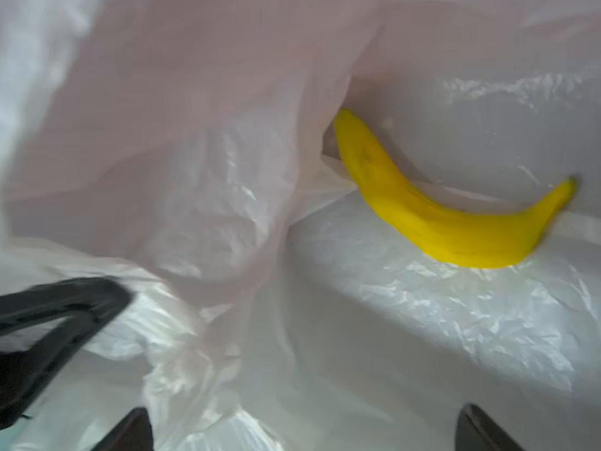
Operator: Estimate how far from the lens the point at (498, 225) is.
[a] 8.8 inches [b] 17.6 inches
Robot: a
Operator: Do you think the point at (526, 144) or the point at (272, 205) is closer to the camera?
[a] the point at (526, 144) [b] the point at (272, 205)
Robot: b
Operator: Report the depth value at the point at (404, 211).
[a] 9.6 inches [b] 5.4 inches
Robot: a
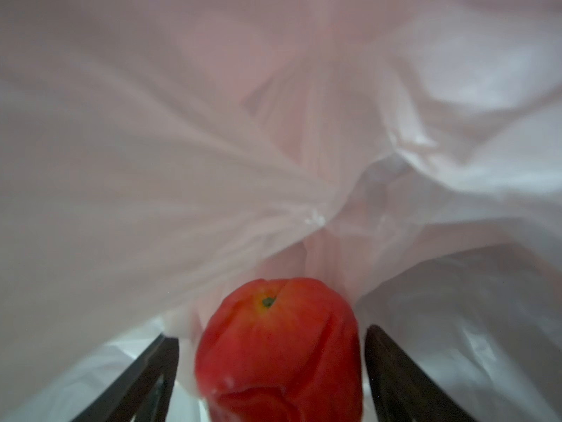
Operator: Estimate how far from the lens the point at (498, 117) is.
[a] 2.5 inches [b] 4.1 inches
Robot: b
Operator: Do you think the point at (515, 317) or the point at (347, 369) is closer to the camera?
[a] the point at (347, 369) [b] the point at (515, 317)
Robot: a
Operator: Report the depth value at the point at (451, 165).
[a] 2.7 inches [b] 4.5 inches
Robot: b
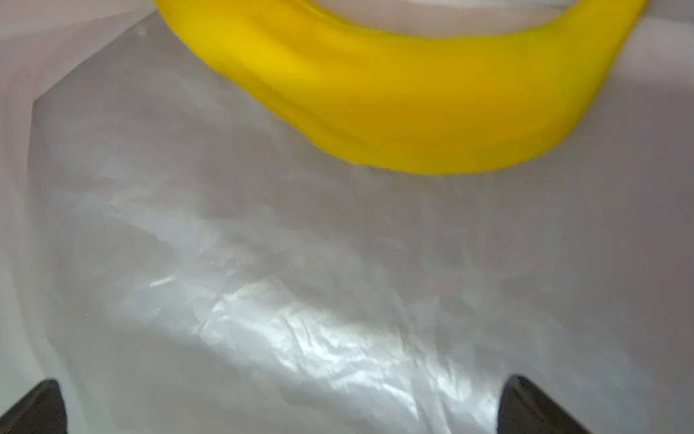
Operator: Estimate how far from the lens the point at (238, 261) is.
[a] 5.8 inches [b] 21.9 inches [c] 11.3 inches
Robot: a
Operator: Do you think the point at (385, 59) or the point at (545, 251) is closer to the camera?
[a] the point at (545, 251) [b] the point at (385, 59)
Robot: b
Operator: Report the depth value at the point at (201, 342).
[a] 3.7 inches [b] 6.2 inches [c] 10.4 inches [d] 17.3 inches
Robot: b
